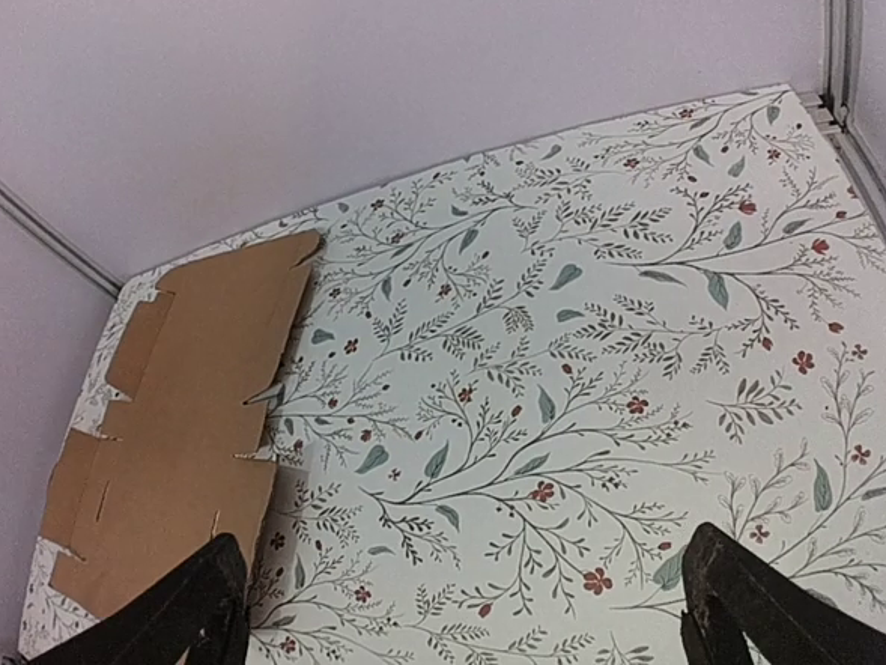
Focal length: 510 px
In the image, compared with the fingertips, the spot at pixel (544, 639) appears lower.
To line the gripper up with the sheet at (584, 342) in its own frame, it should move 9.9 cm right and 10.6 cm down.
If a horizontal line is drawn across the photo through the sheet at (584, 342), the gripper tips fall below it.
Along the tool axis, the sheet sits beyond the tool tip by 28.1 cm.
